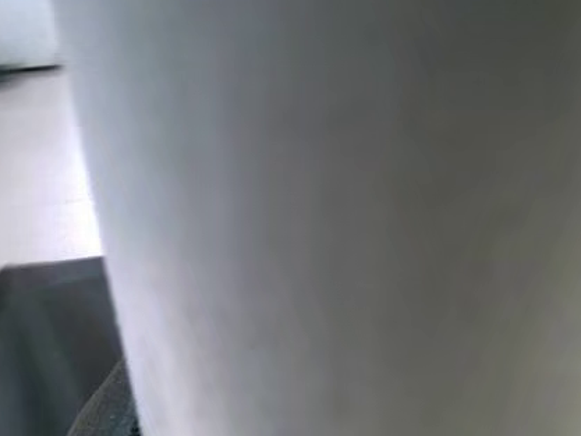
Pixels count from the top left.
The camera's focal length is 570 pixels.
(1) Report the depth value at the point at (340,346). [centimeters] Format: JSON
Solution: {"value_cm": 5.0}
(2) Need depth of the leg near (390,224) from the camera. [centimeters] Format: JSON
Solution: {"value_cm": 4.5}
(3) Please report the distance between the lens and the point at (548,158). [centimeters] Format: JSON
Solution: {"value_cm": 4.2}
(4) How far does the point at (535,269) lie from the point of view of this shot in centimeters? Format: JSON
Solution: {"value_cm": 4.6}
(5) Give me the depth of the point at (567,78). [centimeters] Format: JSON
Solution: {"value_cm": 4.0}
